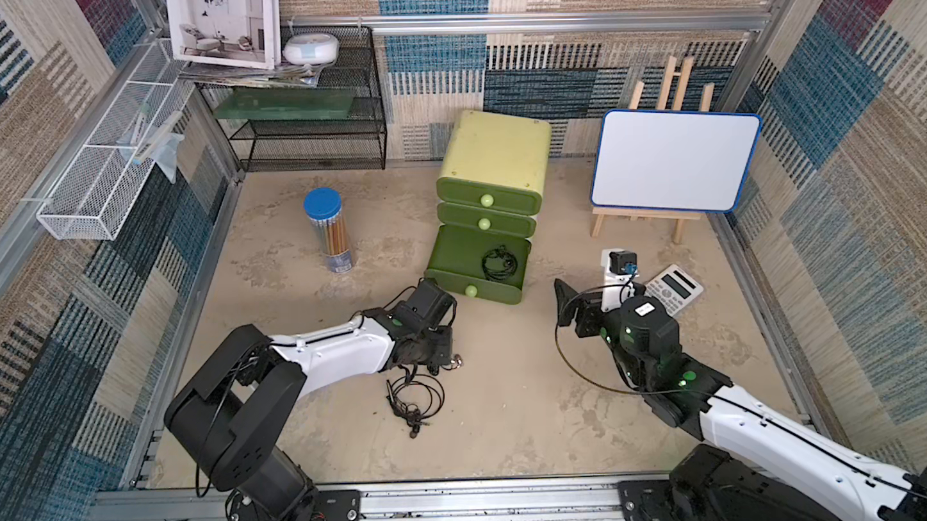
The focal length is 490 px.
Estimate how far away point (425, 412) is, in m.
0.84
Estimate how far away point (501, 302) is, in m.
0.97
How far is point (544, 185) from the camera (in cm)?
91.9
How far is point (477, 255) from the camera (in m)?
1.04
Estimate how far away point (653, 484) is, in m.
0.77
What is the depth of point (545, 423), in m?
0.84
